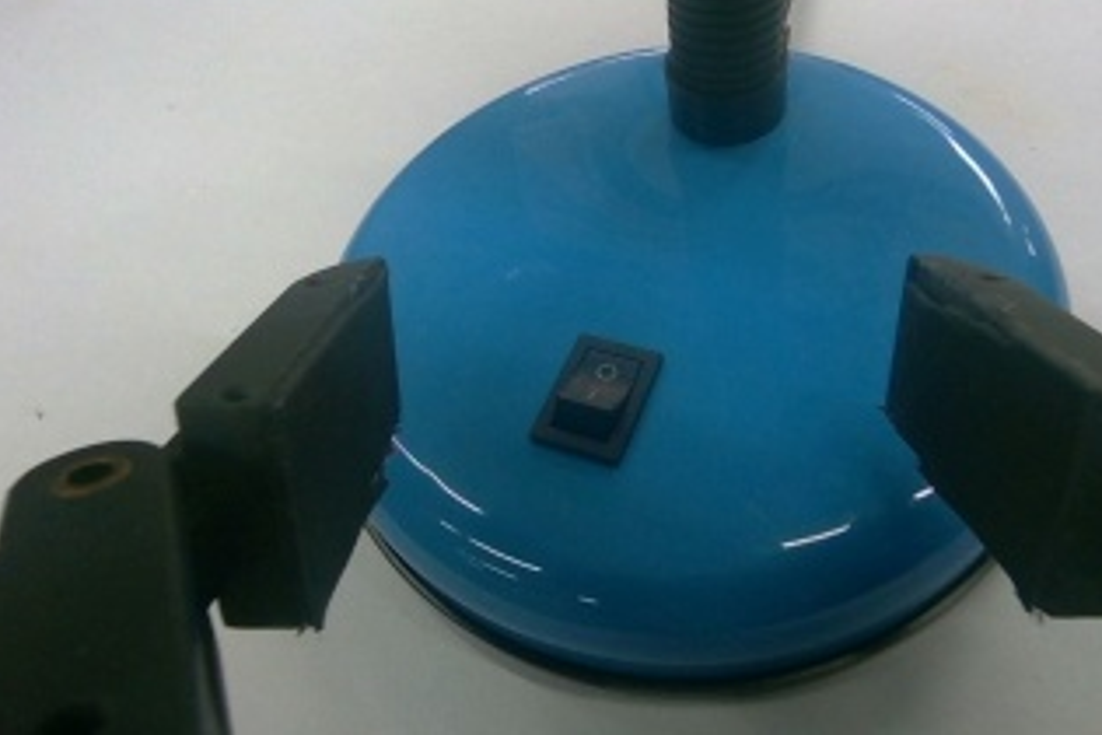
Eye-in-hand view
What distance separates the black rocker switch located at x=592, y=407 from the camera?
About 11.9 centimeters.
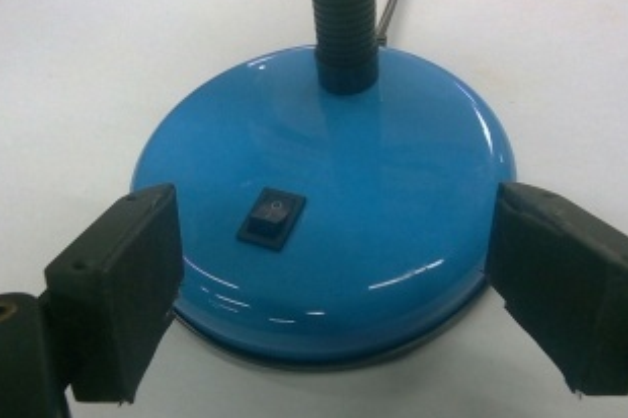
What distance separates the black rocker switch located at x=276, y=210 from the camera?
About 13.9 centimeters.
